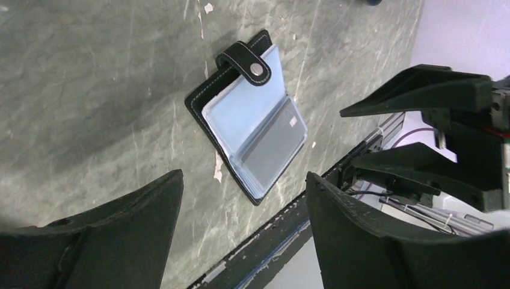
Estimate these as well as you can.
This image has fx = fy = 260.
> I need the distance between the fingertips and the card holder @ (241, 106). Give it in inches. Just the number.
3.7
